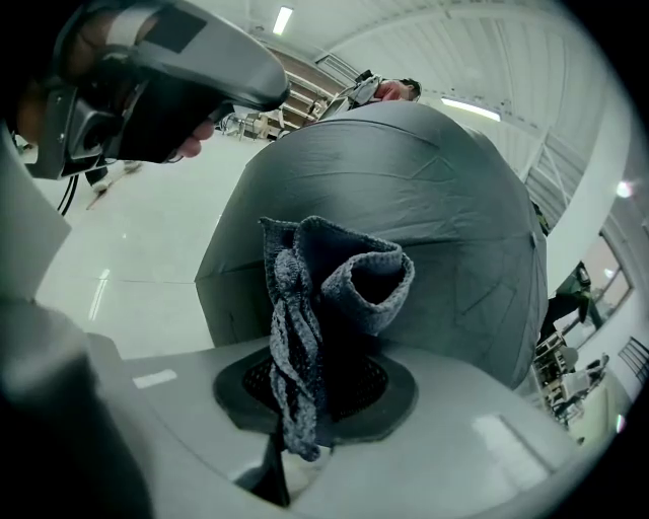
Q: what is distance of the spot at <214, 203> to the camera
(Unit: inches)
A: Around 29.2 inches.
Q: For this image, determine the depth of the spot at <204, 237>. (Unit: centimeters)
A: I'd say 56.4 centimeters.
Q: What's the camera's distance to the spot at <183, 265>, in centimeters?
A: 43.9 centimeters or so.
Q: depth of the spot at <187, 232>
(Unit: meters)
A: 0.533 meters, roughly.
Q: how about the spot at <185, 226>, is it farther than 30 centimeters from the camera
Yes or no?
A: yes
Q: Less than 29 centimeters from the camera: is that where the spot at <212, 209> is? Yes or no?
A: no
